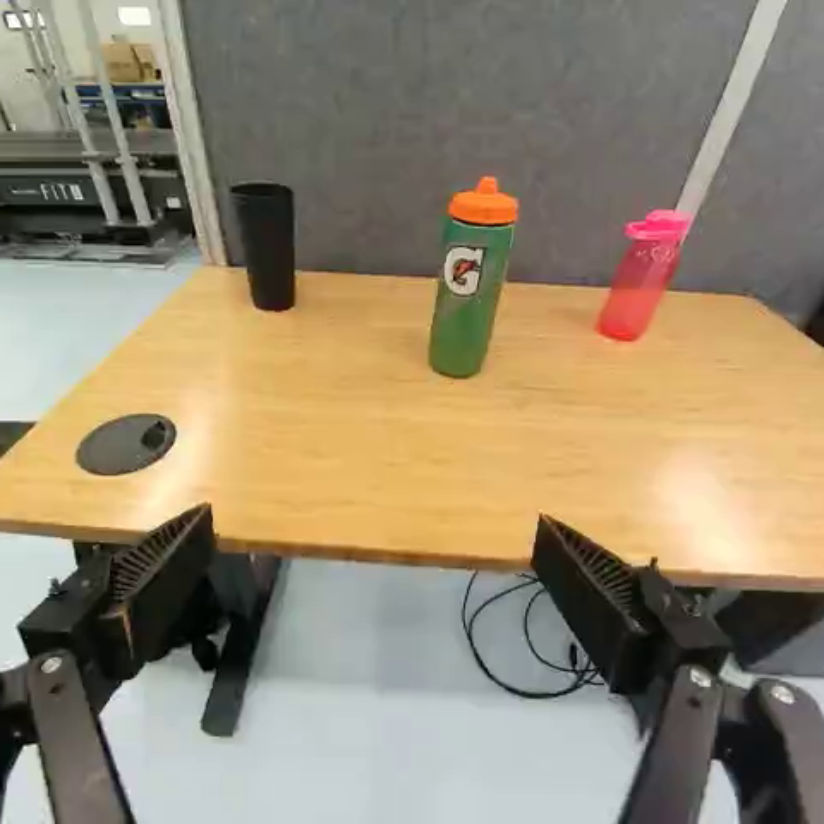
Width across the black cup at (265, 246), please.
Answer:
0.07 metres.
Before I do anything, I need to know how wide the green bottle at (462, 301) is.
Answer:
0.07 metres.
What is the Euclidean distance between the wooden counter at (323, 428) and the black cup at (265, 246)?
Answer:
0.31 metres.
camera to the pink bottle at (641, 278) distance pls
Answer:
0.55 metres.
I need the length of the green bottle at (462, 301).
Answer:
0.22 metres.
